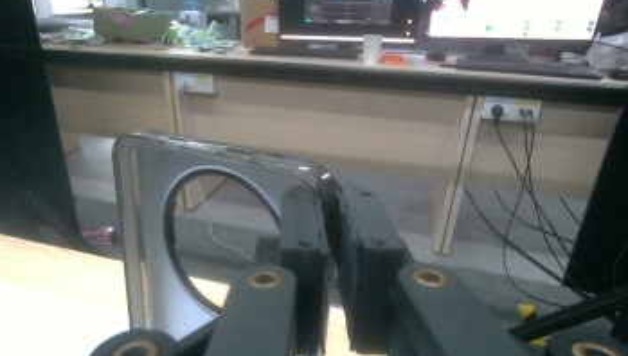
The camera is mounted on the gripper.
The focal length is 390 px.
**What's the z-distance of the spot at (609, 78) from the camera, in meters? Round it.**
1.29

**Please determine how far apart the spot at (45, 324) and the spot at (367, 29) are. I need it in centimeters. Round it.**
166

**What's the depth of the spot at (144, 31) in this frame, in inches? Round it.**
70

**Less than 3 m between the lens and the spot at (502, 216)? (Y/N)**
Y

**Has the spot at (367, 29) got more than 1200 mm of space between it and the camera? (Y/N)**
Y

